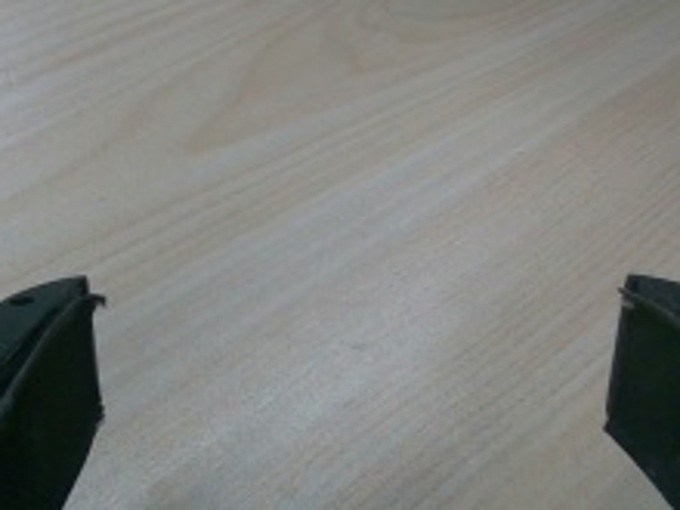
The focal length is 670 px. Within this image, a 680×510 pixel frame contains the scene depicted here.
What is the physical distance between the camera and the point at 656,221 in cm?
17.1

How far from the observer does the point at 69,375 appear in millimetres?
83

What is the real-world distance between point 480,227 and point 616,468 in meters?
0.06

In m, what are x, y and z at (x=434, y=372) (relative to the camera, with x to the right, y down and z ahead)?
(0.019, 0.024, 0.138)

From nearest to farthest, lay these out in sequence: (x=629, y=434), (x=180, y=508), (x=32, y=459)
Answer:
(x=32, y=459), (x=629, y=434), (x=180, y=508)

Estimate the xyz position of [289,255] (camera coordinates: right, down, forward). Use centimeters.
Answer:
(-1.2, 0.0, 15.3)

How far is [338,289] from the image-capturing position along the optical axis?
149 mm

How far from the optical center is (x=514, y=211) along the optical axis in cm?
16.8

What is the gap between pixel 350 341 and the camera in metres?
0.14

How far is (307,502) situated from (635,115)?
0.14m

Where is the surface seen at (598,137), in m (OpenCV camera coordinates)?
(0.070, -0.032, 0.188)

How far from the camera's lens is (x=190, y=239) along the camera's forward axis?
0.15m

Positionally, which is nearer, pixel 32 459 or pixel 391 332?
pixel 32 459

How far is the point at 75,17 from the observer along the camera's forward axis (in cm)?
20.0

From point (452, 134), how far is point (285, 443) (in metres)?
0.10

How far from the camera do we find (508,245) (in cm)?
16.1

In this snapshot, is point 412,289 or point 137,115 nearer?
point 412,289

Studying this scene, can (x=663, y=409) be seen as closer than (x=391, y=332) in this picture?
Yes

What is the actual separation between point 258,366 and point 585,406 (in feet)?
0.22

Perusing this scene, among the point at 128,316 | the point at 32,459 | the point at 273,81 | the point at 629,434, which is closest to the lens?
the point at 32,459

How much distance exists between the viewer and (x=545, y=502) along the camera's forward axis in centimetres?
12.4

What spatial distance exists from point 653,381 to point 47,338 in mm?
77
